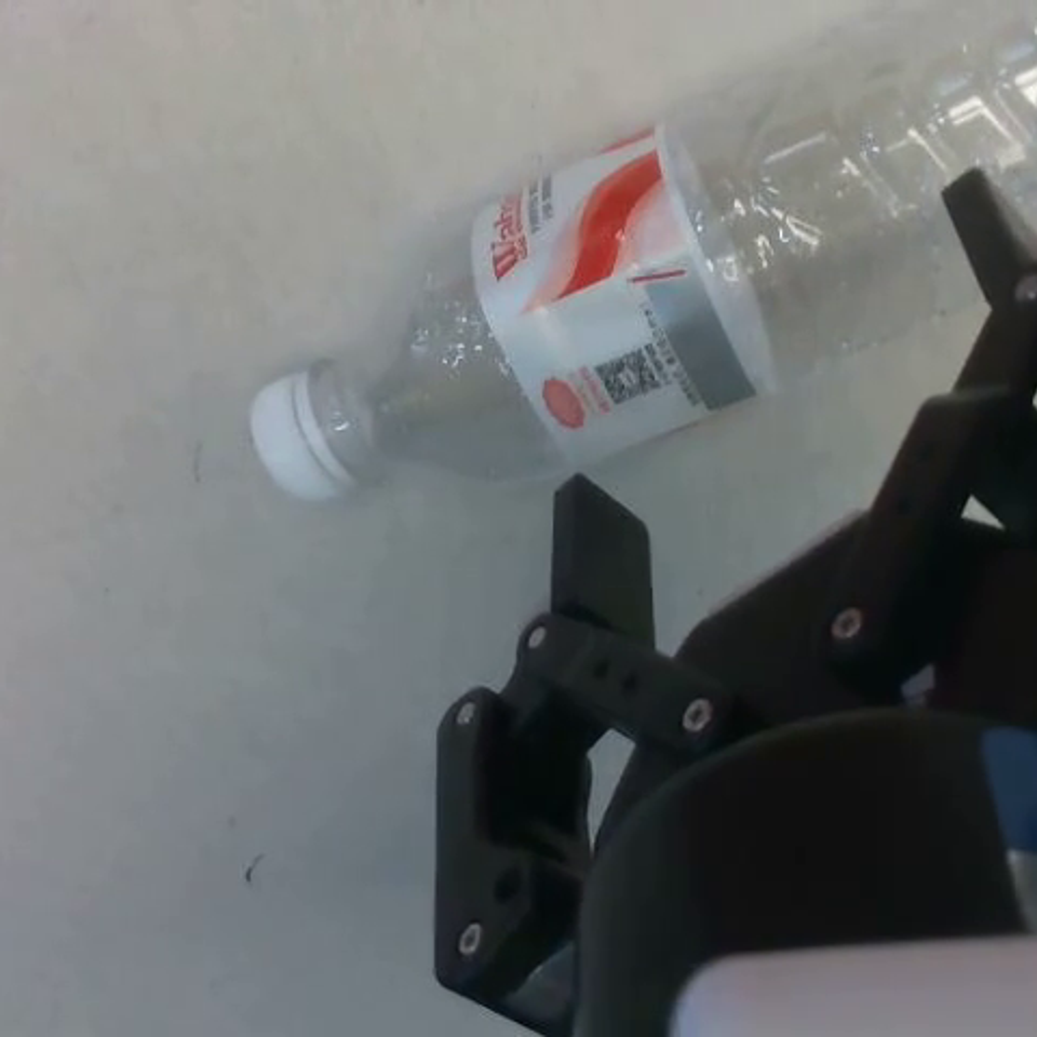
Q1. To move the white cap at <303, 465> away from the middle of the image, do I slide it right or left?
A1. Left

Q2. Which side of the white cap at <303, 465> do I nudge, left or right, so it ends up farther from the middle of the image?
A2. Right

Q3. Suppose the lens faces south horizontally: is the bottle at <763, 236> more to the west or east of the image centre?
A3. West

